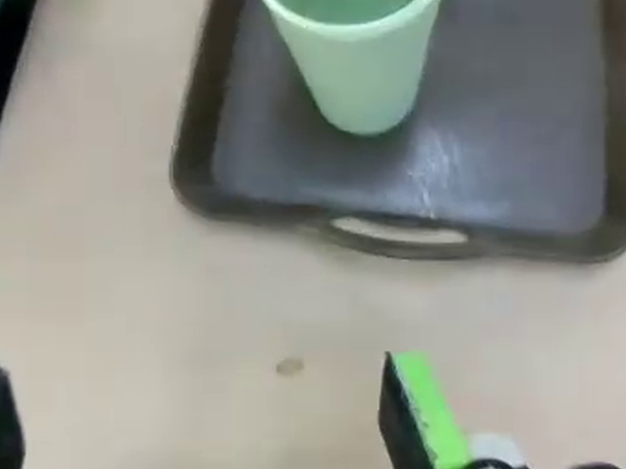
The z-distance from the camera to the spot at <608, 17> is 41.5 cm.
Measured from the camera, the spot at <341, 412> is 39.1 cm away.
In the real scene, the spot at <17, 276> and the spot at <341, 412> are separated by 23.6 cm, point to point.
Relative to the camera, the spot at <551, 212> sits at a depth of 40.0 cm.
